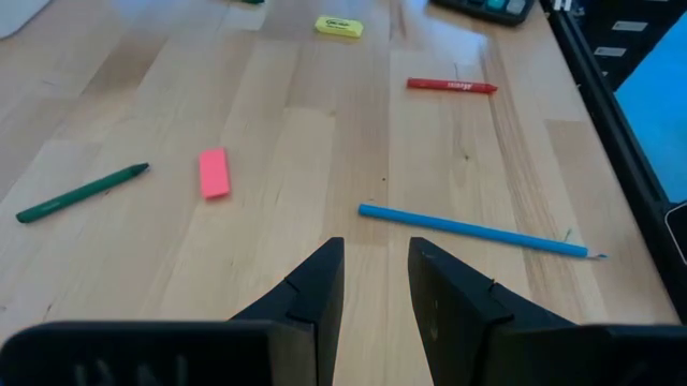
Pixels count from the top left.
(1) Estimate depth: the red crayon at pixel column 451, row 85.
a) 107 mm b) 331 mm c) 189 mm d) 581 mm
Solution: b)
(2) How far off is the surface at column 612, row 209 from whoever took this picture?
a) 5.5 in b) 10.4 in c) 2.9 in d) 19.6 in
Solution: b)
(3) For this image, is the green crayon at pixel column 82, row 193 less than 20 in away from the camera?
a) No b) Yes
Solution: b)
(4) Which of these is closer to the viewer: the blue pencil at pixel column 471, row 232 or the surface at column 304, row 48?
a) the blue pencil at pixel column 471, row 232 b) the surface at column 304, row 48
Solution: a)
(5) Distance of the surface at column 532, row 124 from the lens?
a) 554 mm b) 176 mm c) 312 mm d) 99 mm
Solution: c)
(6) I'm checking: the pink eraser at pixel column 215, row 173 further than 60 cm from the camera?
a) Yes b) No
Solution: b)
